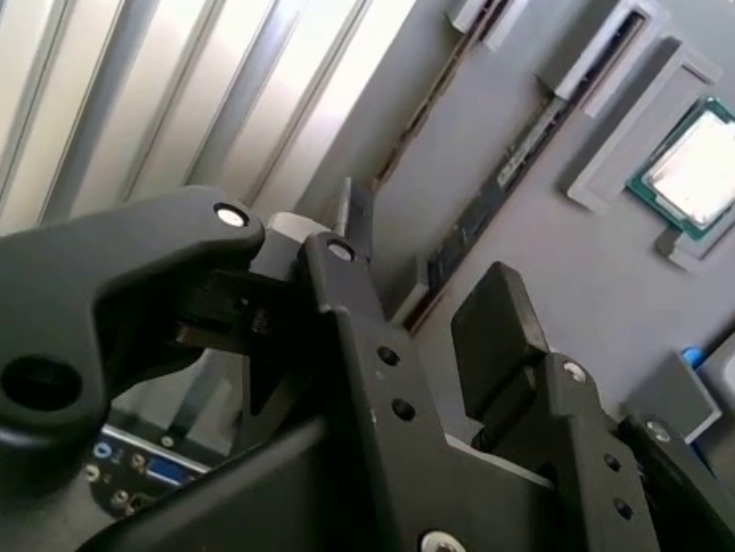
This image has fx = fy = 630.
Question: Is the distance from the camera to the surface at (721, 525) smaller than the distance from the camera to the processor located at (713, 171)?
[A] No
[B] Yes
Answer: B

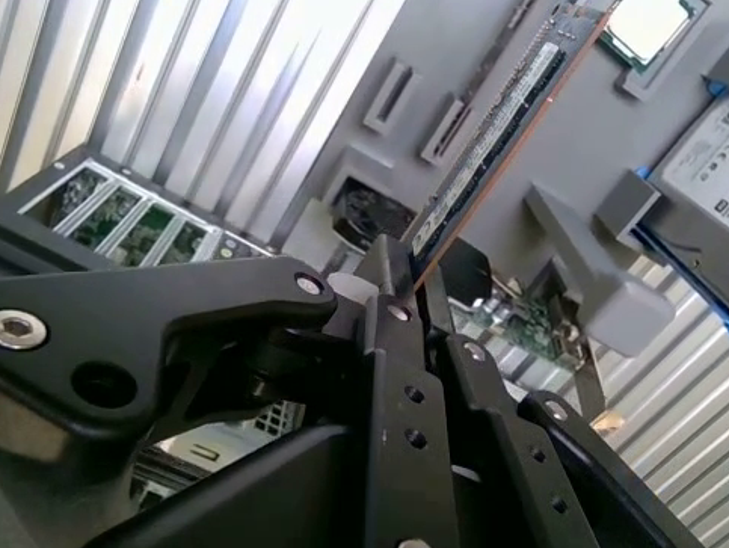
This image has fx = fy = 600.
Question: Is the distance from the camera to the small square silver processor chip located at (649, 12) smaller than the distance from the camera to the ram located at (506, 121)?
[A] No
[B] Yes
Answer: A

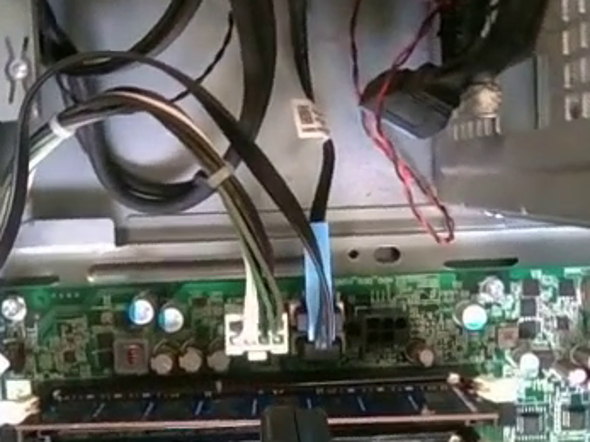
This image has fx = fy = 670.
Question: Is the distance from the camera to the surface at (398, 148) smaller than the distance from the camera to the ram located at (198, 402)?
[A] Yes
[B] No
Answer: B

